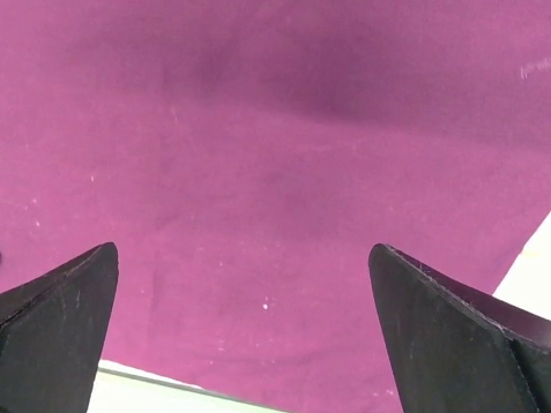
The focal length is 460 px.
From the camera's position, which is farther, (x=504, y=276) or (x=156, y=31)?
(x=504, y=276)

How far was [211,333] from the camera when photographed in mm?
284

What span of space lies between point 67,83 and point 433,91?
0.527 ft

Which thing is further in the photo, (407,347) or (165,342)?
(165,342)

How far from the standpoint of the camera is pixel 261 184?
21.8cm

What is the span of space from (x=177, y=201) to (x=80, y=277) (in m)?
0.12

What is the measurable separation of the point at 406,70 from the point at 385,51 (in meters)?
0.01

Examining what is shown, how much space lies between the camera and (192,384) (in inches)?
12.56

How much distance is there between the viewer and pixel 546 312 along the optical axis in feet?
0.79

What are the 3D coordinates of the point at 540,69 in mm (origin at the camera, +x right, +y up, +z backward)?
(99, 52, -175)

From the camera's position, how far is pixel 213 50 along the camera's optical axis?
0.611ft

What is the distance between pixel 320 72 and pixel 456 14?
0.05 m

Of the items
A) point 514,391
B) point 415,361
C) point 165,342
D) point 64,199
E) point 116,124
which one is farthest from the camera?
point 165,342

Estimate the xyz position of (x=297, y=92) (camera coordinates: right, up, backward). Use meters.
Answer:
(0.009, 0.048, -0.191)

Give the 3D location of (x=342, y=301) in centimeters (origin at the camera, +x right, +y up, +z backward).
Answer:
(3.6, -5.2, -25.2)

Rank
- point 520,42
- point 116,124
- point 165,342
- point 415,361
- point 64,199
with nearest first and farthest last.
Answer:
point 415,361, point 520,42, point 116,124, point 64,199, point 165,342

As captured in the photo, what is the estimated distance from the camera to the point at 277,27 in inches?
7.01

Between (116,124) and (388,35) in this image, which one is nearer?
(388,35)

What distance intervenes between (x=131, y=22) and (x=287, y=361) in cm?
21.4

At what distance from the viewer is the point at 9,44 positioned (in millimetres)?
196

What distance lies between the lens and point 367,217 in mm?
219

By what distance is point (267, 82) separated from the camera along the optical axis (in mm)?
190

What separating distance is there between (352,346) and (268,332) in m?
0.05
